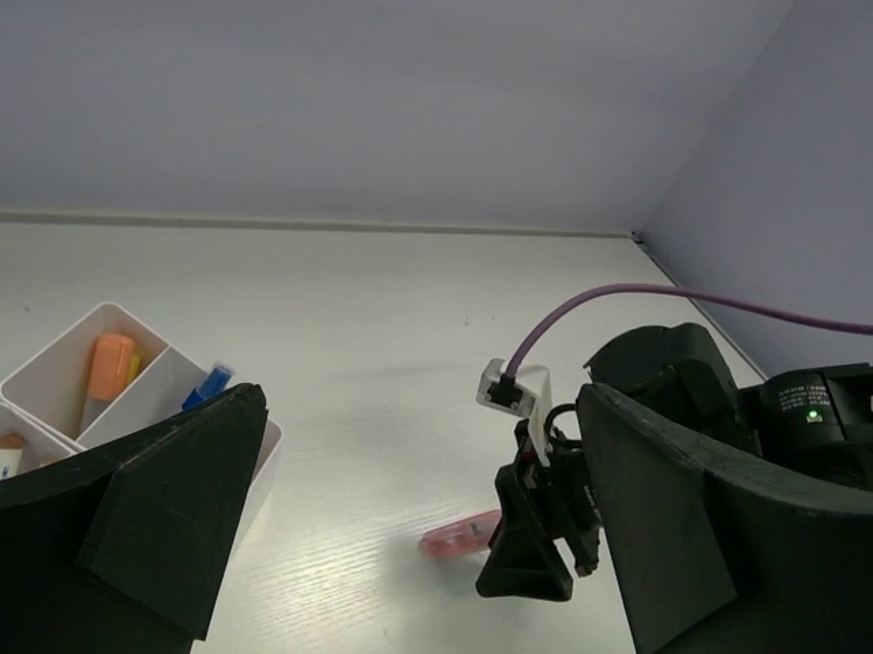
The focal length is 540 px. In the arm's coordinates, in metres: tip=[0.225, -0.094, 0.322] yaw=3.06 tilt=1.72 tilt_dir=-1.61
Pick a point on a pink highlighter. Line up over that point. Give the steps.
Pink highlighter: pixel (465, 537)
Where the gripper would land: below the image
Gap right in the image ≈ 0.123 m
Gap up in the image ≈ 0.124 m
Image right, in the arm's axes = (cos(yaw), sin(yaw)) = (cos(3.06), sin(3.06)) = (-0.997, 0.082)
Image up, in the arm's axes = (-sin(yaw), cos(yaw)) = (-0.082, -0.997)
Move = gap right · image right + gap up · image up = 0.123 · (-0.997, 0.082) + 0.124 · (-0.082, -0.997) = (-0.133, -0.114) m
Target = tip + move = (0.225, -0.094) + (-0.133, -0.114) = (0.092, -0.208) m
Length of the move = √((-0.133)² + (-0.114)²) = 0.175 m
Lined up to begin with (within 0.02 m)? 0.175 ≥ 0.02, so no
